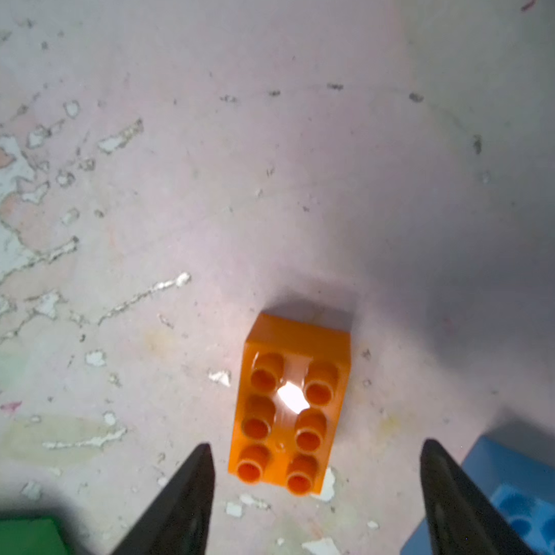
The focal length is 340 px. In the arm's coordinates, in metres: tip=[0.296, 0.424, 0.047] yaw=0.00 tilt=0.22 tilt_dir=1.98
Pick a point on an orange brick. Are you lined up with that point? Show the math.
Orange brick: at (290, 394)
Spot straight below the gripper: (312, 433)
Error right in the image ≈ -0.007 m
Error up in the image ≈ 0.010 m
Image right, in the arm's axes = (cos(yaw), sin(yaw)) = (cos(0.00), sin(0.00)) = (1.000, 0.000)
Image up, in the arm's axes = (-sin(yaw), cos(yaw)) = (0.000, 1.000)
Move = error right × image right + error up × image up = -0.007 × (1.000, 0.000) + 0.010 × (0.000, 1.000) = (-0.007, 0.010) m
New position = tip + move = (0.296, 0.424) + (-0.007, 0.010) = (0.289, 0.434) m
Distance to move = √((-0.007)² + 0.010²) = 0.012 m
Lined up (within 0.02 m)? 0.012 < 0.02, so yes
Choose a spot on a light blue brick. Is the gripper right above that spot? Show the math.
Light blue brick: at (518, 495)
Spot straight below the gripper: (312, 433)
Error right in the image ≈ 0.064 m
Error up in the image ≈ -0.021 m
Image right, in the arm's axes = (cos(yaw), sin(yaw)) = (cos(0.00), sin(0.00)) = (1.000, 0.000)
Image up, in the arm's axes = (-sin(yaw), cos(yaw)) = (0.000, 1.000)
Move = error right × image right + error up × image up = 0.064 × (1.000, 0.000) + (-0.021) × (0.000, 1.000) = (0.064, -0.021) m
New position = tip + move = (0.296, 0.424) + (0.064, -0.021) = (0.360, 0.403) m
Distance to move = √(0.064² + (-0.021)²) = 0.067 m
Lined up (within 0.02 m)? 0.067 ≥ 0.02, so no
